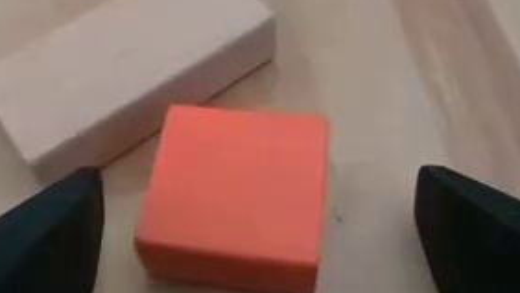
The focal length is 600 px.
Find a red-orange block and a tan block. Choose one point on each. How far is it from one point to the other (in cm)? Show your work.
Red-orange block: at (231, 214), depth ≈ 10.4 cm
Tan block: at (153, 50), depth ≈ 13.1 cm
Offset in the image plane ≈ 3.4 cm
Depth offset = 13.1 - 10.4 = 2.7 cm
Straight-line distance = sqrt(offset in the image plane^2 + depth offset^2) = sqrt(3.4^2 + 2.7^2) = 4.3 cm
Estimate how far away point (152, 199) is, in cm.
10.6
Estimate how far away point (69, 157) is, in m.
0.12
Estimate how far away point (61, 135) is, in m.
0.12
